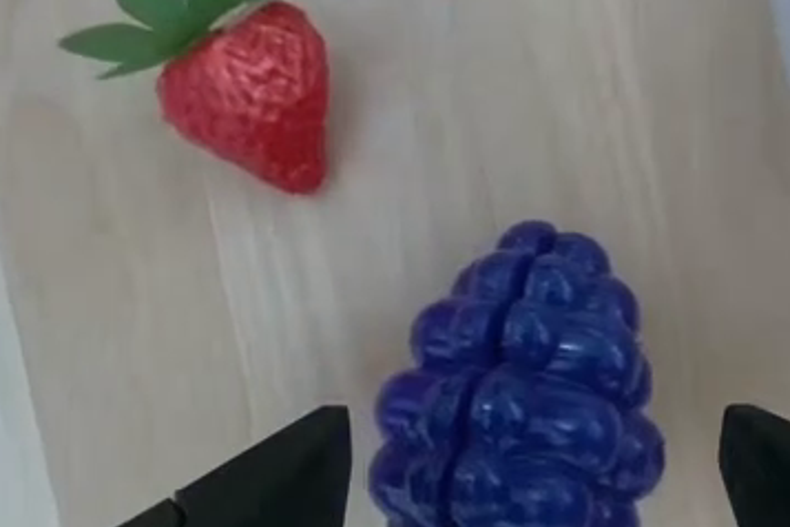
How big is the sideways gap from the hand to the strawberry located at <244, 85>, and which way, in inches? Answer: With respect to the gripper tips, the lateral displacement of the strawberry located at <244, 85> is 1.9 inches left.
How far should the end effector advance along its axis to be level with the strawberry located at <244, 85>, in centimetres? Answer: The approach depth from the fingertips to the strawberry located at <244, 85> is about 3.0 centimetres.
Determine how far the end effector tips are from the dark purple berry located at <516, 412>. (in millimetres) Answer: The dark purple berry located at <516, 412> lies roughly 6 millimetres from the fingertips.
